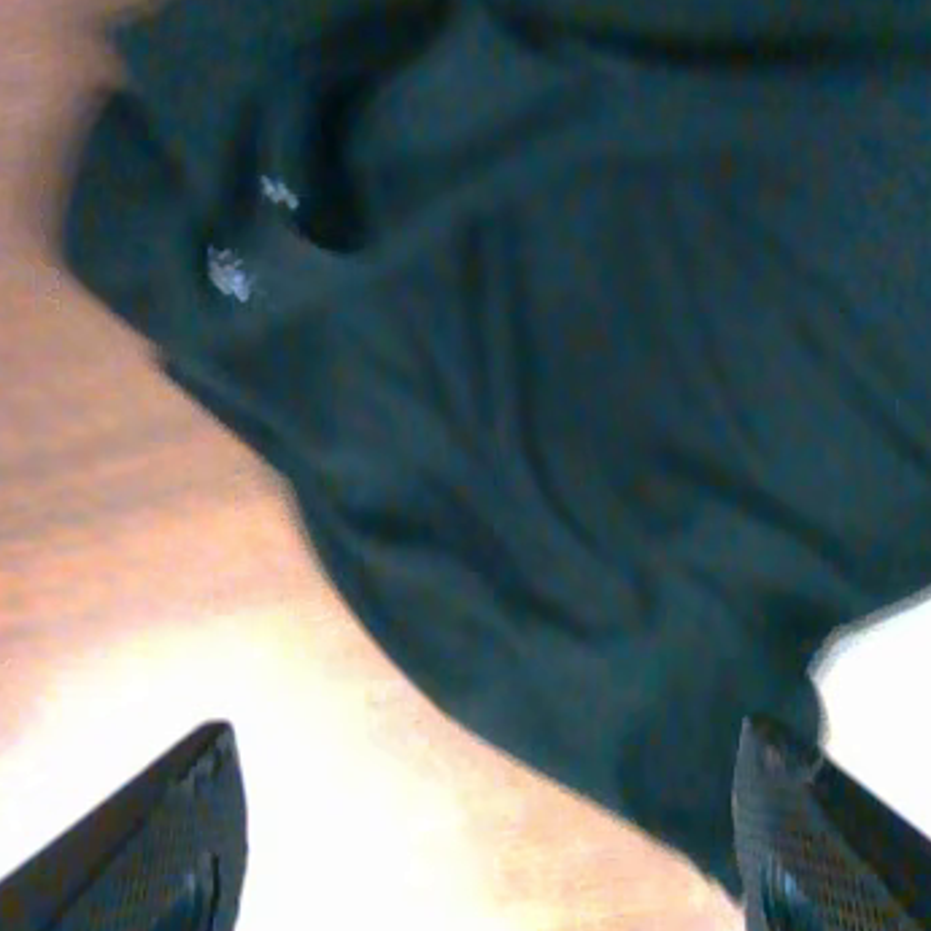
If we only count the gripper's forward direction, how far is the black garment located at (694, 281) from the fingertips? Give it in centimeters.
29 centimeters.
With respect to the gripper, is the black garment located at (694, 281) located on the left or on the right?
Right.
